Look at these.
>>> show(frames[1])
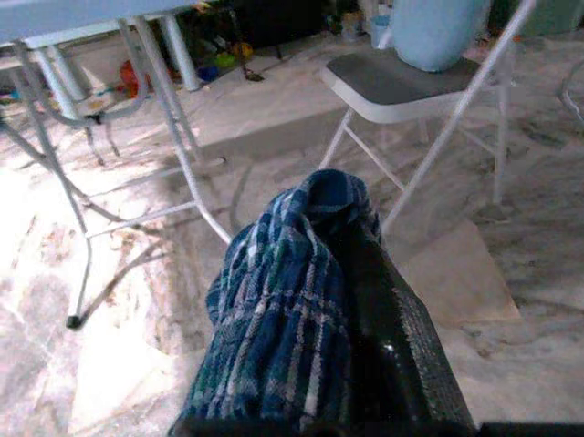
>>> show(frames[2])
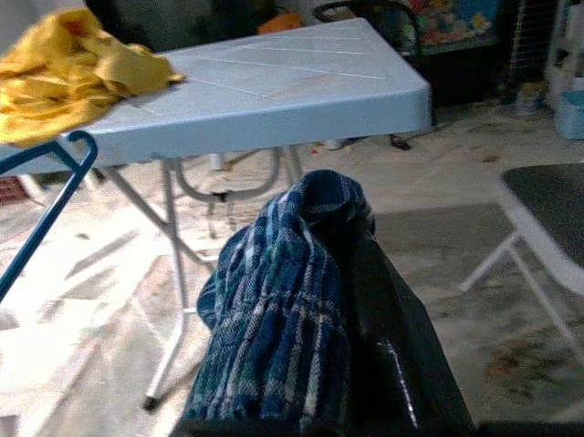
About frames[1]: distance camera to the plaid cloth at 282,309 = 2.5 inches
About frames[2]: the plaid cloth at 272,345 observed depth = 2.4 inches
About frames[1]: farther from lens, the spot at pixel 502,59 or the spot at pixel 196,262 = the spot at pixel 196,262
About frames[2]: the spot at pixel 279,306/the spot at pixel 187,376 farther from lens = the spot at pixel 187,376
